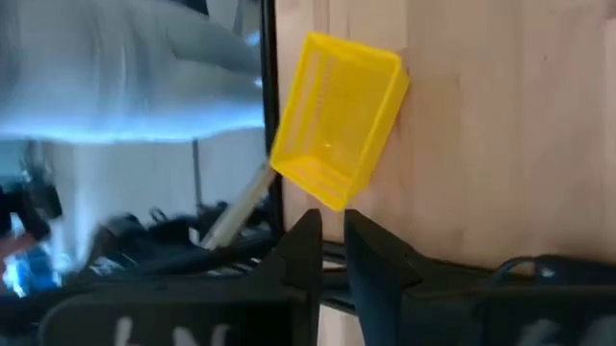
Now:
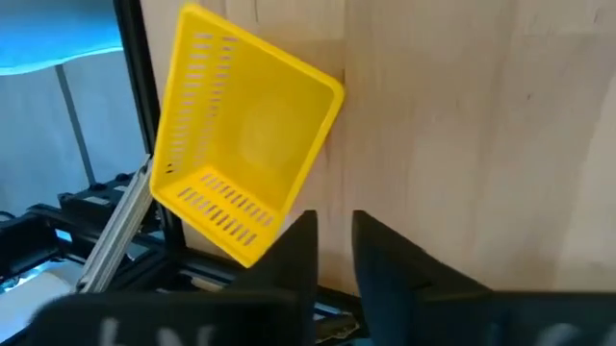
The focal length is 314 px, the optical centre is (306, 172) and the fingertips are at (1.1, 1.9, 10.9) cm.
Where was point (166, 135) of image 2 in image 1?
[285, 126]
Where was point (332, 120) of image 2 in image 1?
[397, 98]
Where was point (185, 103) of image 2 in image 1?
[300, 104]
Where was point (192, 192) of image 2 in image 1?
[298, 167]
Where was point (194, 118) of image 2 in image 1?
[304, 117]
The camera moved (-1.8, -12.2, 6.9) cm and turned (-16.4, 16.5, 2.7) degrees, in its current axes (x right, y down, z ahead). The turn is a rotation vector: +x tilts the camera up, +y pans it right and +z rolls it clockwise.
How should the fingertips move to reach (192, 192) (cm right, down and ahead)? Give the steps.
Same point in image 1: (298, 167)
Lens distortion: small
Without the rotation = (298, 167) rotated by (16.4, -16.5, -2.7) degrees = (198, 73)
Disparity in y = 73 - 192 = -119 px
Pixels from centre = 73 - 172 = -99 px
Depth = (focal length · move down - pixels from centre · move ahead) / disparity = (314 · (-12.2) - (-99) · 6.9) / (-119) = (-3830.8 - (-683.1)) / (-119) = -3147.7 / (-119) = 26.5 cm
Right of the camera = (x - centre x) · depth / focal length = (192 - 306) · 26.5 / 314 = -9.6 cm
Down from the camera = (y - centre y) · depth / focal length = (192 - 172) · 26.5 / 314 = 1.7 cm
Offset = (right, down, depth) - fingertips = (-9.6, 1.7, 26.5) - (1.1, 1.9, 10.9) = (-10.7, -0.2, 15.6) cm
Between the fingers? no
